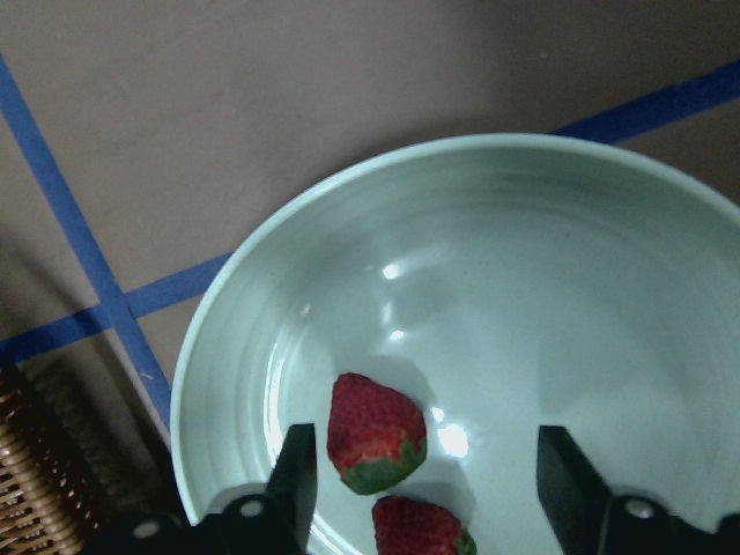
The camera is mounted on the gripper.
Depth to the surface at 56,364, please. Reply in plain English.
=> Looks like 8.2 inches.
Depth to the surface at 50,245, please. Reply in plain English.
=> Looks like 7.6 inches.
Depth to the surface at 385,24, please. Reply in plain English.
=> Looks like 6.2 inches.
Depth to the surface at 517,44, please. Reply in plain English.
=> Looks like 6.1 inches.
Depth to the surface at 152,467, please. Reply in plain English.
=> Looks like 8.7 inches.
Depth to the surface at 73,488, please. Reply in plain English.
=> Looks like 7.9 inches.
